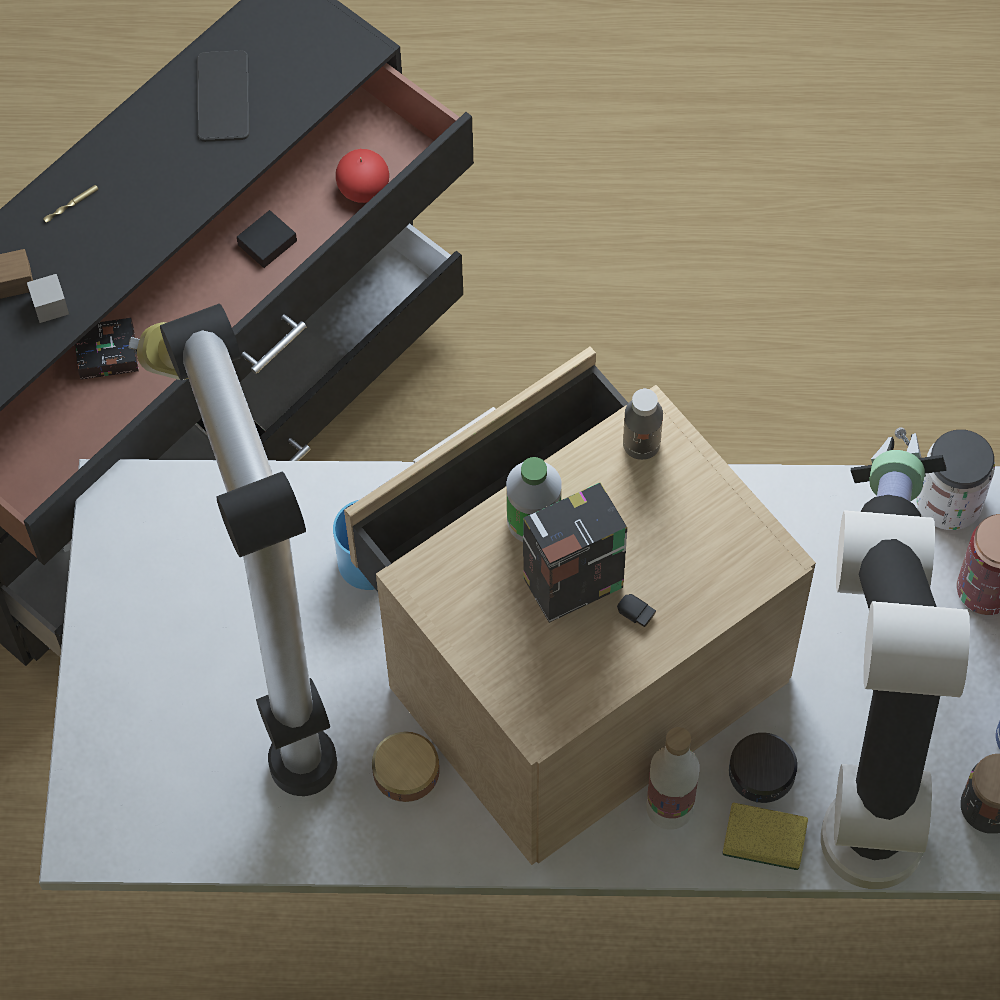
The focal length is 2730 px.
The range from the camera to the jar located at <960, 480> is 11.5 feet.
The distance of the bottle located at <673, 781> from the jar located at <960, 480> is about 1.9 feet.
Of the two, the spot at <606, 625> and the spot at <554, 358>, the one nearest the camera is the spot at <606, 625>.
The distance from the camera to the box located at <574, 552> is 10.0 feet.
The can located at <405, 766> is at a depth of 11.3 feet.
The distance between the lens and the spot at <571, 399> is 11.2 feet.
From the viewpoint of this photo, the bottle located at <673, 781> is 10.9 feet away.
